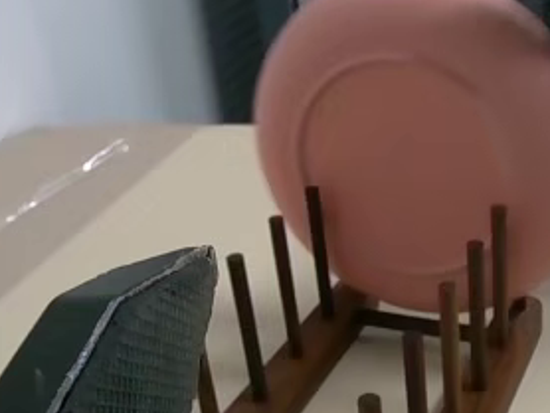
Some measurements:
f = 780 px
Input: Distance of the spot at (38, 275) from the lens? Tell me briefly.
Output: 56.5 centimetres.
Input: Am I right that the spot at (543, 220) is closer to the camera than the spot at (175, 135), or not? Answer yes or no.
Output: Yes
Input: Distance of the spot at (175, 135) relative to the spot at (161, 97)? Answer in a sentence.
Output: I get 33.8 centimetres.
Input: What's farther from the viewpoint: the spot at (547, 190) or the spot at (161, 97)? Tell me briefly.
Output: the spot at (161, 97)
